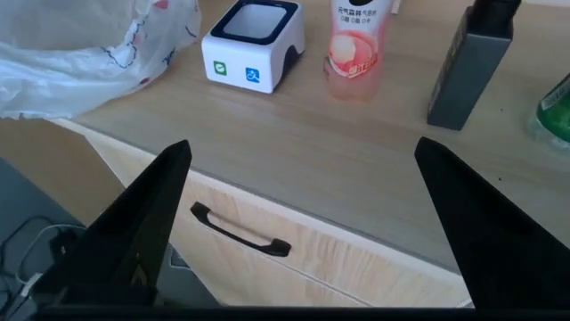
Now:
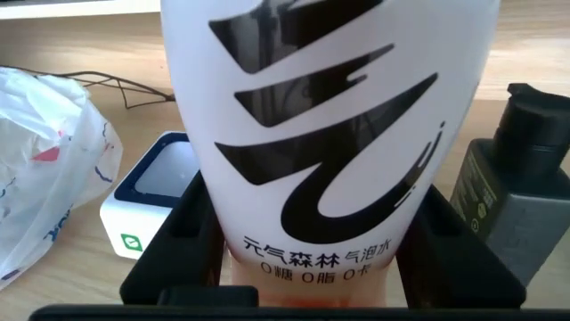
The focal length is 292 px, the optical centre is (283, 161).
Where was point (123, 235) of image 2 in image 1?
[215, 62]
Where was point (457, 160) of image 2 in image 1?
hidden
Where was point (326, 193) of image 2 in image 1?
out of view
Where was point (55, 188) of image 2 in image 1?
[168, 28]
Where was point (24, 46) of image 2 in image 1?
out of view
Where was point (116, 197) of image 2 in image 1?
[212, 34]
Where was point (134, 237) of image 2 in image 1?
[222, 64]
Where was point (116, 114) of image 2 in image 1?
out of view
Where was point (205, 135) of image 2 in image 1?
out of view
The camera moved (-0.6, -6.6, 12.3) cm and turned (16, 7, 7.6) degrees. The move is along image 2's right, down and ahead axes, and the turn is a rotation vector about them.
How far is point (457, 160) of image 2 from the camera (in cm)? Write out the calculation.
In image 1: hidden, so can't triangulate
Depth: about 33.5 cm
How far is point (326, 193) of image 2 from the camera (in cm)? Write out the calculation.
In image 1: out of view, so can't triangulate
Depth: about 6.5 cm
